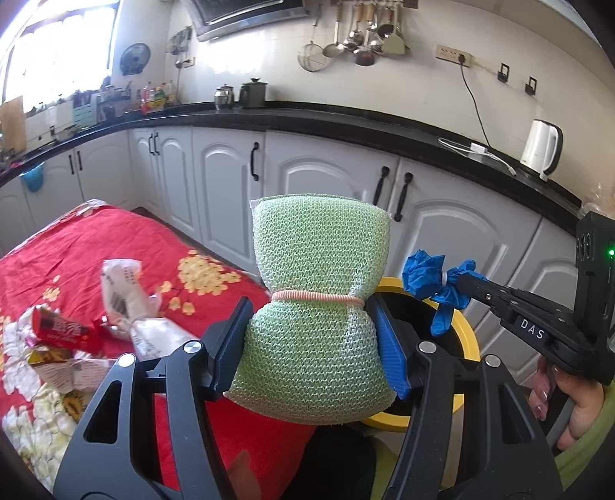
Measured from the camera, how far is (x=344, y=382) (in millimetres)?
83

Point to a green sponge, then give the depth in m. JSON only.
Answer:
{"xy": [319, 308], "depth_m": 0.099}

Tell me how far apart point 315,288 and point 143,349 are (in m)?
0.16

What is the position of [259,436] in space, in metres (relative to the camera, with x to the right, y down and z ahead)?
(-0.041, 0.163, 0.150)

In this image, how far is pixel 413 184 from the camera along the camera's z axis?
1.658ft

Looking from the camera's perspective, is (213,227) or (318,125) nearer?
(318,125)

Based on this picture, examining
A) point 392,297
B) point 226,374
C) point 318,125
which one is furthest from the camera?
point 318,125

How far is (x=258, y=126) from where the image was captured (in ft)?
2.09

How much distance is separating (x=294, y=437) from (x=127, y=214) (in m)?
0.49

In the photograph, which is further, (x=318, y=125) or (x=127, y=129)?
(x=127, y=129)

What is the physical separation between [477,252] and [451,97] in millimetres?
717

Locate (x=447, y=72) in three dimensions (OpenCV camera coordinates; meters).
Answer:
(0.598, -0.735, 0.675)

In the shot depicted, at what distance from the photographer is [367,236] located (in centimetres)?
12.0

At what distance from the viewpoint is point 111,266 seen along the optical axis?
0.18m

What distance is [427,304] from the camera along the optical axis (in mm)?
389

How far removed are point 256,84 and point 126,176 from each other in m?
1.06

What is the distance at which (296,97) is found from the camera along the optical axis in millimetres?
1089

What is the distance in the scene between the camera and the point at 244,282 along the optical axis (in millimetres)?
293
